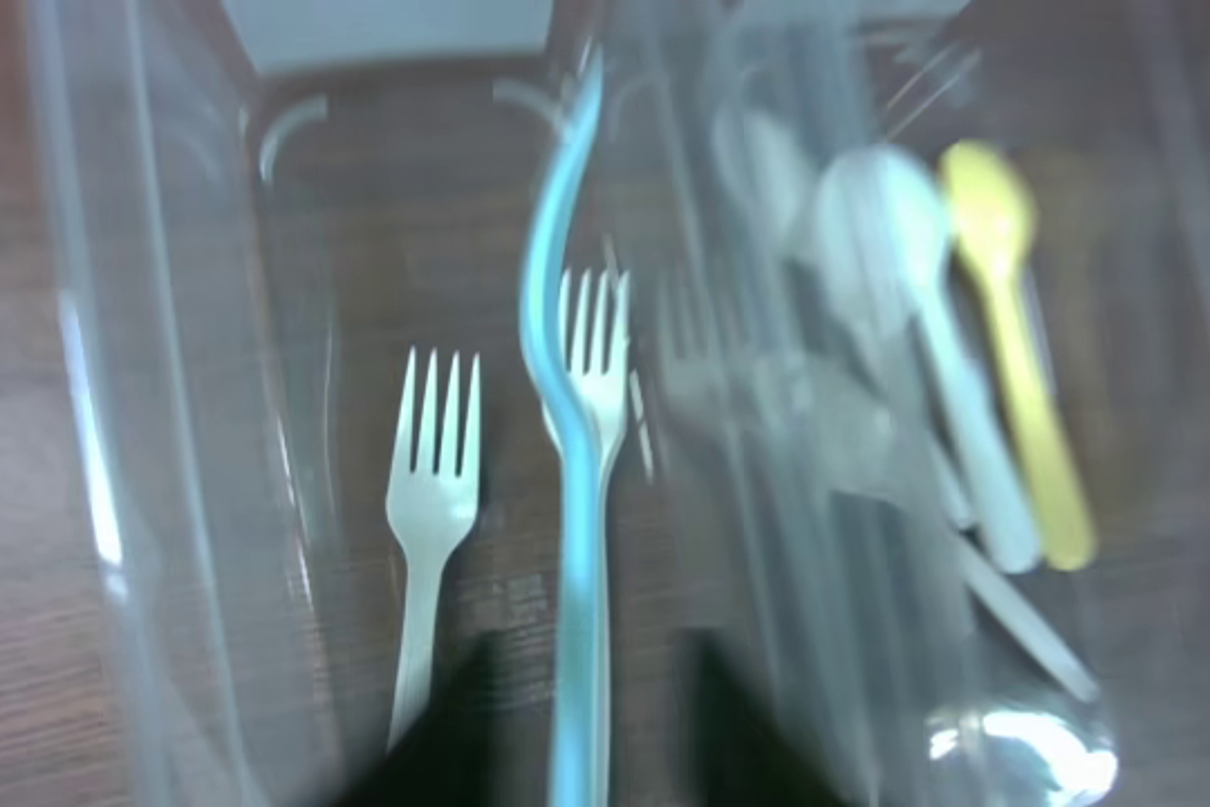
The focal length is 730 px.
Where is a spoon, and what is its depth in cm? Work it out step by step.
Pixel: (991, 202)
Edge pixels: (976, 141), (1073, 567)
Apparent size = sqrt((1073 - 976)^2 + (567 - 141)^2) = 437 px
Physical size ≈ 16.1 cm
Depth = focal length * physical size / apparent size = 730 * 16.1 / 437 = 26.9 cm
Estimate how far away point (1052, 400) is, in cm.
27.4
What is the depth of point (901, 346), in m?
0.255
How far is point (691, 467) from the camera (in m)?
0.246
